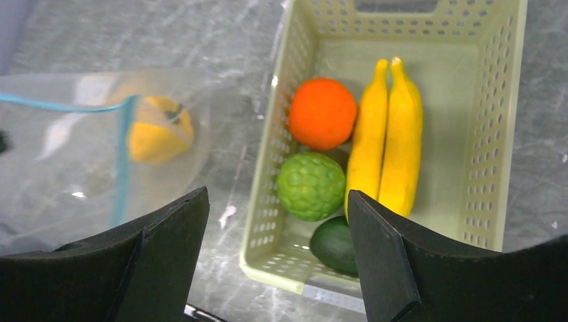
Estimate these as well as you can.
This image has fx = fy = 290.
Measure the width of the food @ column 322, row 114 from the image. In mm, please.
The real-world width of the food @ column 322, row 114 is close to 67 mm.
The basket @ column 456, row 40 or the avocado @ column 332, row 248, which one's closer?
Of the avocado @ column 332, row 248 and the basket @ column 456, row 40, the lower depth value goes to the avocado.
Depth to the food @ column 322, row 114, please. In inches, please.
The food @ column 322, row 114 lies at roughly 11.2 in from the camera.
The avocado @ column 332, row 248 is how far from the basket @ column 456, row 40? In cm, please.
Measured in 3D, the distance from the basket @ column 456, row 40 to the avocado @ column 332, row 248 is 26.5 cm.
